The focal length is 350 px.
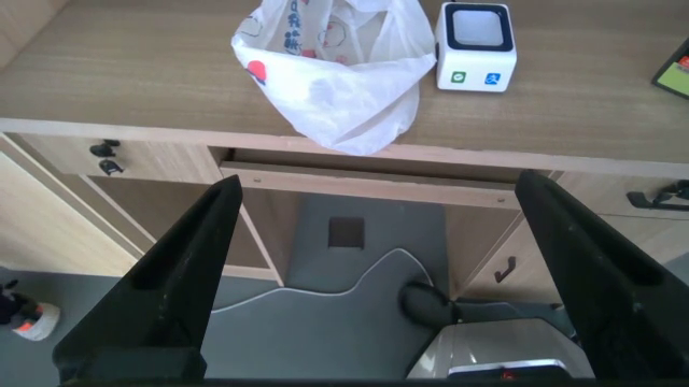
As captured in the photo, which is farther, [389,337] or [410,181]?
[389,337]

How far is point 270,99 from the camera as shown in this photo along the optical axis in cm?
42.3

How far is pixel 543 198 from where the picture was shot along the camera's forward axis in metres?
0.116

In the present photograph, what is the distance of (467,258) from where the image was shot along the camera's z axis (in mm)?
906

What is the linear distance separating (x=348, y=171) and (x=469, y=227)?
0.486 metres

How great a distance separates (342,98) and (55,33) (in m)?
0.535

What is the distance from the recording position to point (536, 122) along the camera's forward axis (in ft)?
1.553

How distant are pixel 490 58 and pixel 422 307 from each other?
2.508 feet

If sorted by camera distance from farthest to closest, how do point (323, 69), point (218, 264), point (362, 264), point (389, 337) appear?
point (362, 264) > point (389, 337) > point (323, 69) > point (218, 264)

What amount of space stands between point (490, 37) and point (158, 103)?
46.1 cm

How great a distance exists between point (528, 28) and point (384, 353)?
0.833 metres

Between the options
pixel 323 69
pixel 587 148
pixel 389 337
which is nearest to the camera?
pixel 323 69

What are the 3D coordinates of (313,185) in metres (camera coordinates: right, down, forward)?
(-0.050, -0.028, 0.578)

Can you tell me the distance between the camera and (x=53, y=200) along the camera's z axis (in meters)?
0.672

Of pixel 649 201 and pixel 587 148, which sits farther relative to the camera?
pixel 649 201

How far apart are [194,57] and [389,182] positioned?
1.174ft

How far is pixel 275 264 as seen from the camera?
0.958m

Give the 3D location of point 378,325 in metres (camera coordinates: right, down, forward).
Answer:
(0.097, 0.351, 1.026)

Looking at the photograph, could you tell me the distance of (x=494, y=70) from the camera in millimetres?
472

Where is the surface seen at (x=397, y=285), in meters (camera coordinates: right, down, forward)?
(0.161, 0.251, 1.088)

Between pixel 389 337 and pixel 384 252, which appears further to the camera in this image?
pixel 384 252

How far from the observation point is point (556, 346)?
760 mm

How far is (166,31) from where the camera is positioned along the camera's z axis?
0.585 m
